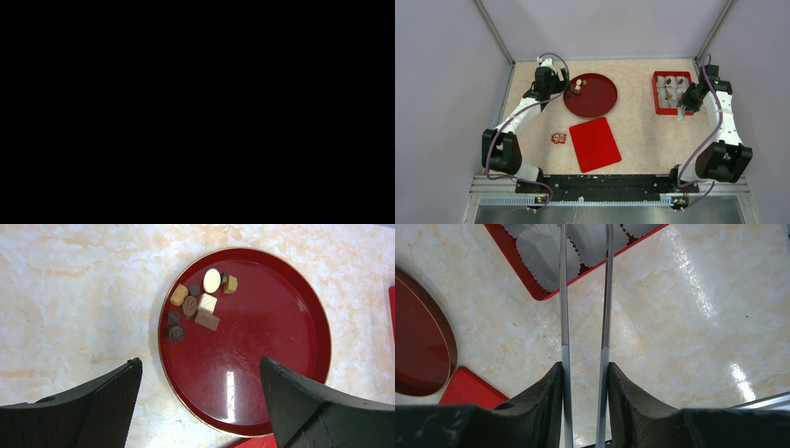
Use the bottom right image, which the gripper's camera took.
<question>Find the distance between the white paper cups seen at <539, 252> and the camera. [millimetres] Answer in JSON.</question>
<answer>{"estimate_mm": 281}</answer>
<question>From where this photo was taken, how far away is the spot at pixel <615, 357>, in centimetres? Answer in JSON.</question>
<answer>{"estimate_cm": 33.6}</answer>
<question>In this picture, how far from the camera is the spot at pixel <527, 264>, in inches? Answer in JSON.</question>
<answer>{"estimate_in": 10.6}</answer>
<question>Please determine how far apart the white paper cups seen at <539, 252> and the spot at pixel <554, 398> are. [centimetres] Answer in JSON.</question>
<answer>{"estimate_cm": 24.2}</answer>
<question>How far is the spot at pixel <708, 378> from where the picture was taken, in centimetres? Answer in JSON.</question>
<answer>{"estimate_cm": 31.8}</answer>
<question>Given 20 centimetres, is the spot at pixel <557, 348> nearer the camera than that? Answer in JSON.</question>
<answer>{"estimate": false}</answer>
